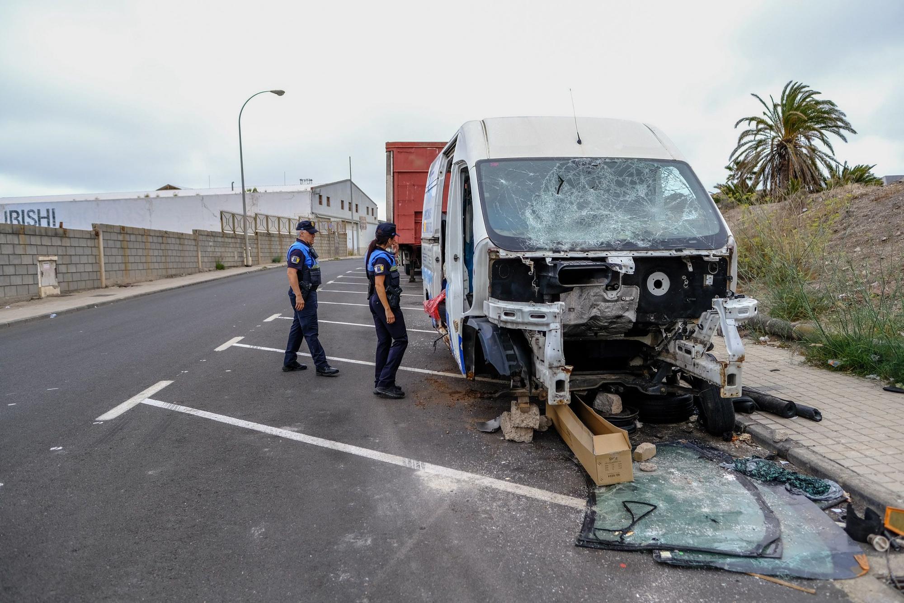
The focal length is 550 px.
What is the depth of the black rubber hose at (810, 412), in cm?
465.6
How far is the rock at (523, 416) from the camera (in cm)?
455.5
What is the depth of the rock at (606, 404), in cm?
464.5
